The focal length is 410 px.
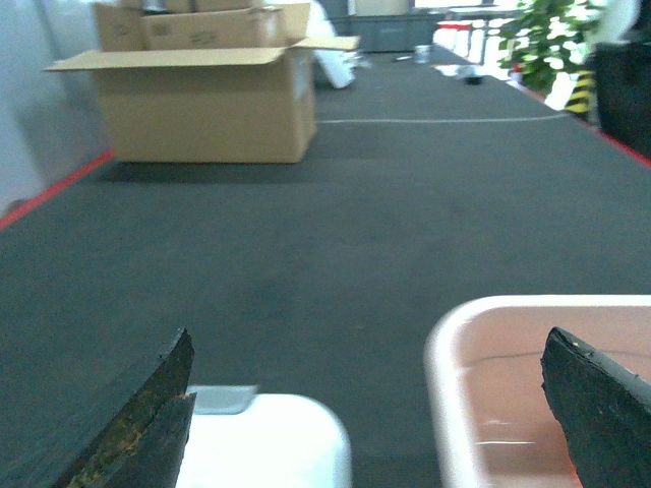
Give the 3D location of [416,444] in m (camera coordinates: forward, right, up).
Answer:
(0.358, 0.071, -0.167)

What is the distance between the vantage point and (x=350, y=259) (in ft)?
2.045

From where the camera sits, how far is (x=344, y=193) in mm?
820

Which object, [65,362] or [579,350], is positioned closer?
[579,350]

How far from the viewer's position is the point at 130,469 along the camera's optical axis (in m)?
0.071

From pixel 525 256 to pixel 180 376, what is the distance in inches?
23.71

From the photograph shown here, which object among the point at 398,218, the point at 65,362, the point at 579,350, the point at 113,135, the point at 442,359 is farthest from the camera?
the point at 113,135

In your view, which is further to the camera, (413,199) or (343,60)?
(343,60)

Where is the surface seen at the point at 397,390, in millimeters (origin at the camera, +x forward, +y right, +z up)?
(411, 62, -137)

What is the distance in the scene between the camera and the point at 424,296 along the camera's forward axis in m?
0.542

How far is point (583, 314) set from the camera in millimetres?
270

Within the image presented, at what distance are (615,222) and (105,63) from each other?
3.188 ft

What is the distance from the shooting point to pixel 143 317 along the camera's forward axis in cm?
52.9

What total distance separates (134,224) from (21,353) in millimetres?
314

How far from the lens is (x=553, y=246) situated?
0.625 meters

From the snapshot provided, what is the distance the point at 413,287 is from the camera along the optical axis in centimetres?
56.0

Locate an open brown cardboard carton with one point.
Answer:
(204, 92)

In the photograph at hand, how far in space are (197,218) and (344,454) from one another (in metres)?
0.547
